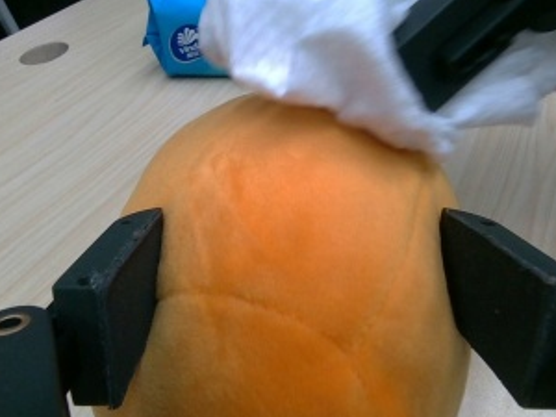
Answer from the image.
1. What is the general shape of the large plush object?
Rounded and dome-like
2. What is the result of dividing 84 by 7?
Dividing 84 by 7 gives 12.
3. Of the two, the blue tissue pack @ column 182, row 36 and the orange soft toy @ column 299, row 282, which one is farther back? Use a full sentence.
Comparing how far the blue tissue pack @ column 182, row 36 and the orange soft toy @ column 299, row 282 are from the camera, the farther is the blue tissue pack.
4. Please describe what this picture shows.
The picture shows a plush orange object held between two black gripper jaws above a light wood-grain table, with a white tissue or cloth touching its top and a blue packet in the background.
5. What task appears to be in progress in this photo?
A white tissue or cloth held by a black gripper appears to be wiping a plush orange object that is held between two black jaws.
